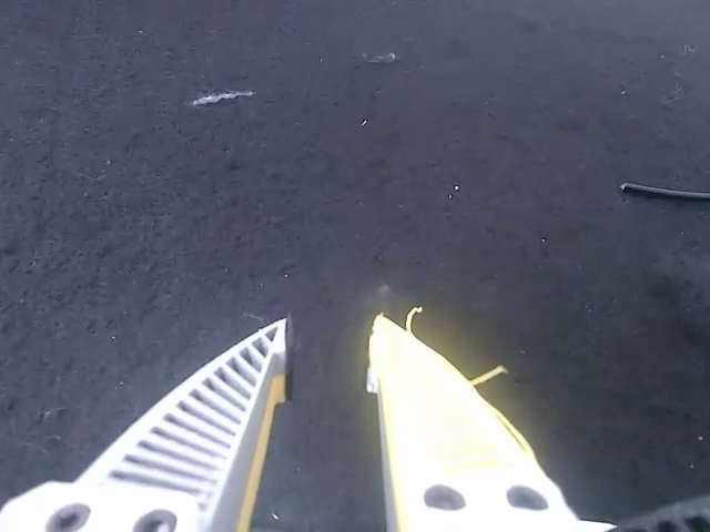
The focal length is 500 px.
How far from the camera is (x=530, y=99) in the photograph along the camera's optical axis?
27.2 cm

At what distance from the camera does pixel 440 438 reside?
0.275 feet

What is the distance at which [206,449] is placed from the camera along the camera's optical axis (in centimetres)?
8.4

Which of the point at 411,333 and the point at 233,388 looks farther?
the point at 411,333

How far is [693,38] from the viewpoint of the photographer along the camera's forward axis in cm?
29.8

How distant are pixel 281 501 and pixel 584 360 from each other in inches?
4.82

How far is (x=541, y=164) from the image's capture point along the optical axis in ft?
0.811

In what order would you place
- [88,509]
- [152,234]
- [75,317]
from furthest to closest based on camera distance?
[152,234] > [75,317] > [88,509]

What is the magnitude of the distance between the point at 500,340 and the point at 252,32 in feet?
0.756

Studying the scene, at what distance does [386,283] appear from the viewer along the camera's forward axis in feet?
0.694

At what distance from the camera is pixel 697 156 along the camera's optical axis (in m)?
0.248

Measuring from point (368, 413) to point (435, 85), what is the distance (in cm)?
18.4

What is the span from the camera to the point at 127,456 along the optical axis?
8.1 cm

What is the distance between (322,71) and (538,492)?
0.257 m

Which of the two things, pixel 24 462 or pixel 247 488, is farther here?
pixel 24 462

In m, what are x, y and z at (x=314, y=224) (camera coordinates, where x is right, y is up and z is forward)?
(-0.013, 0.015, 0.228)

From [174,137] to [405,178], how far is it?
11.8 cm

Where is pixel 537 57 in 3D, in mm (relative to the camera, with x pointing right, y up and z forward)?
(112, 115, 291)

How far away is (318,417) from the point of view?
182 mm

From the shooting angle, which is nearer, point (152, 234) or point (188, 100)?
point (152, 234)

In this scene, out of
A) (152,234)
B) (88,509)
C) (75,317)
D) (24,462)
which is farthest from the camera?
(152,234)

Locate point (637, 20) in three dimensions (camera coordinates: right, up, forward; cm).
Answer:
(18.0, 14.5, 30.8)

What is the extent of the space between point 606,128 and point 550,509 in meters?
0.239
